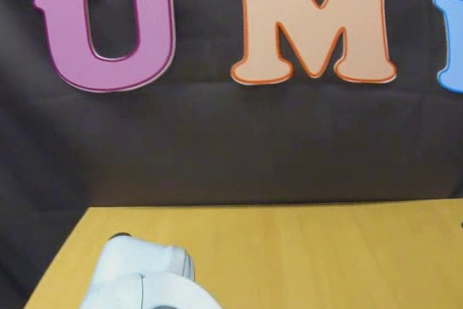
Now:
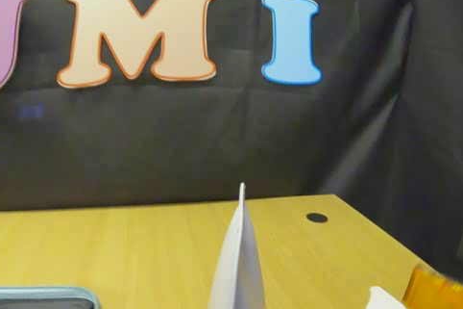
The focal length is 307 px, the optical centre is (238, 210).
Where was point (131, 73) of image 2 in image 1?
[314, 72]
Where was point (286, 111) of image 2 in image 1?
[455, 119]
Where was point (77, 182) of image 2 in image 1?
[242, 180]
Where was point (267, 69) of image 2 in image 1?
[442, 76]
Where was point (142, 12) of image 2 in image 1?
[319, 1]
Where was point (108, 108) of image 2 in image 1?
[283, 108]
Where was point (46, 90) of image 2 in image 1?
[212, 85]
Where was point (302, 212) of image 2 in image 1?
[456, 219]
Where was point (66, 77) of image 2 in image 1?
[242, 72]
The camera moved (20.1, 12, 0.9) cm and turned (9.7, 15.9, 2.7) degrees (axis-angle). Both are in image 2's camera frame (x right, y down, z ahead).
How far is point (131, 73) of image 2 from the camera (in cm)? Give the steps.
Same point in image 1: (314, 72)
Lens distortion: too large to triangulate
Estimated depth ≈ 56.6 cm
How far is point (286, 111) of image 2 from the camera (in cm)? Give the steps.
Same point in image 1: (455, 119)
Lens distortion: too large to triangulate
Estimated depth ≈ 71.3 cm
